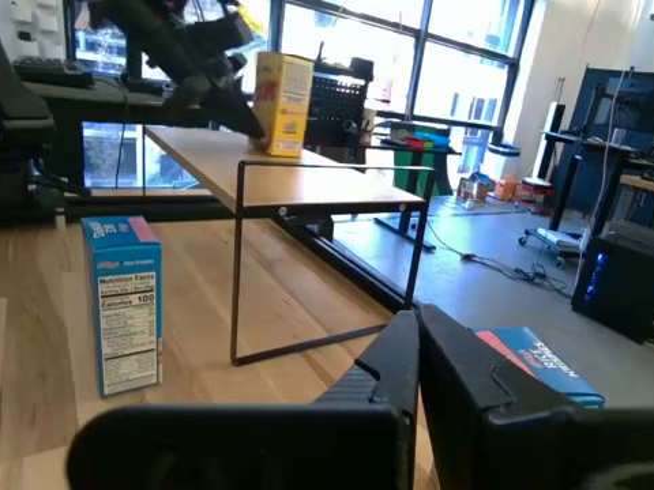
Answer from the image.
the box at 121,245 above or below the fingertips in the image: above
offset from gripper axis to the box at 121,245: left: 18.7 centimeters; down: 5.2 centimeters
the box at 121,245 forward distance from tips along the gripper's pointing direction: 18.6 centimeters
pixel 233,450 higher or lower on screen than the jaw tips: lower
